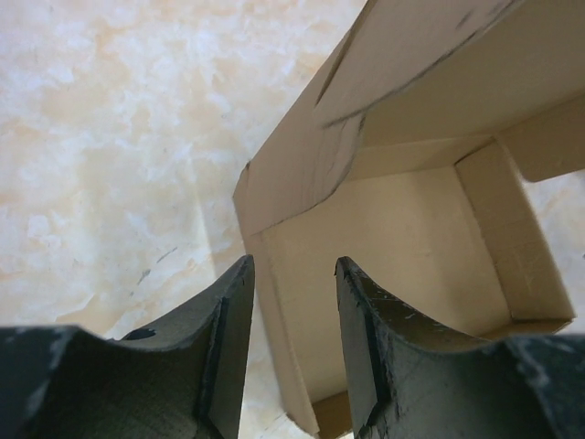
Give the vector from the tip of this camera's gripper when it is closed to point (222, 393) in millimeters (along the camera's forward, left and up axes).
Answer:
(-60, 20, -24)

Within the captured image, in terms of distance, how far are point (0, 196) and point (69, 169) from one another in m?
0.048

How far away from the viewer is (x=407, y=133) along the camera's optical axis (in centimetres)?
27.5

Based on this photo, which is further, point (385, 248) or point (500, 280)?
point (500, 280)

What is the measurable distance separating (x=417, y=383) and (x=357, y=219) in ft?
0.957

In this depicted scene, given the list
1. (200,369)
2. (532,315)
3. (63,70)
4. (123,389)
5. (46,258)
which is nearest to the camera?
(123,389)

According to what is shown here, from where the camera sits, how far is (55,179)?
26.9 centimetres

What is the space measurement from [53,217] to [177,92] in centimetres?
14.7

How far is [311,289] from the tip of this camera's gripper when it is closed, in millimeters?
163

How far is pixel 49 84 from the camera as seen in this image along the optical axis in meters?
0.288

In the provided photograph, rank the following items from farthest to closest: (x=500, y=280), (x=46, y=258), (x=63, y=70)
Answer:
(x=500, y=280) > (x=63, y=70) > (x=46, y=258)

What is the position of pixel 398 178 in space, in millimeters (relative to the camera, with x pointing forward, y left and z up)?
(371, -105, 43)

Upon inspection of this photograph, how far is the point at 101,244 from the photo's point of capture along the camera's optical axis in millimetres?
266

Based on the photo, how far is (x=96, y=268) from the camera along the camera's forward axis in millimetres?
260

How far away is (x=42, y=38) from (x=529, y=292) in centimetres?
49.6

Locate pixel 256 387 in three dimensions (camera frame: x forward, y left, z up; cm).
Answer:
(27.0, 3.1, -12.7)

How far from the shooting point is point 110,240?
26.9cm

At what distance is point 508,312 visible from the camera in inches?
14.42

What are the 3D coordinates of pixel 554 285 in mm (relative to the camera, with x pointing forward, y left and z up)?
(323, -236, -60)

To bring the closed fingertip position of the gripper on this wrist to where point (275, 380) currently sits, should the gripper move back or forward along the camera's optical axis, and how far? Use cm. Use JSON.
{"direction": "forward", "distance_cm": 12.7}

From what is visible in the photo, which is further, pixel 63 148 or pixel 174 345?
pixel 63 148

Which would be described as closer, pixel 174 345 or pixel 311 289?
pixel 174 345

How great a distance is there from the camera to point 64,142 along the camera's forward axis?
0.278m

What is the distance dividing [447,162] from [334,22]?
0.206m

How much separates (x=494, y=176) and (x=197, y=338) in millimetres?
370

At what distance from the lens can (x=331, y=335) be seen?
300mm

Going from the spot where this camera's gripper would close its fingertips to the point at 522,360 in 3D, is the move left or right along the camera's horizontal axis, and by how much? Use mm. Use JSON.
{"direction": "right", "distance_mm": 20}
